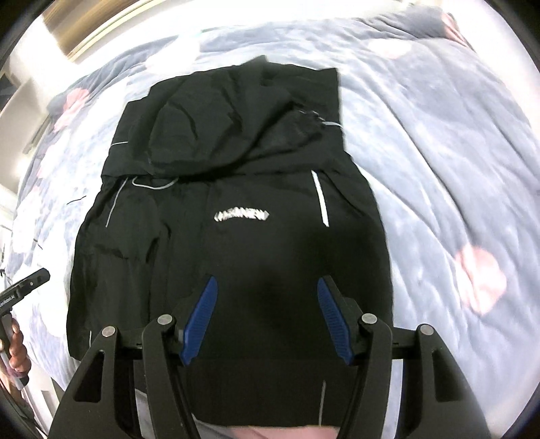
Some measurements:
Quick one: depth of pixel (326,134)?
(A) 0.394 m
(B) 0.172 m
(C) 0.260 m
C
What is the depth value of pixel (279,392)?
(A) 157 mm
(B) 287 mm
A
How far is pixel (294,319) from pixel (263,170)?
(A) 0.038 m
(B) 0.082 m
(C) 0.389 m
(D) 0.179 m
D
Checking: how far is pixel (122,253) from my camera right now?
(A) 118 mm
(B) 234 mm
B
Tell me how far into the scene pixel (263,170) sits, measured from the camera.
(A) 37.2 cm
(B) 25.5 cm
B
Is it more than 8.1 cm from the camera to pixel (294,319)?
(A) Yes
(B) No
A
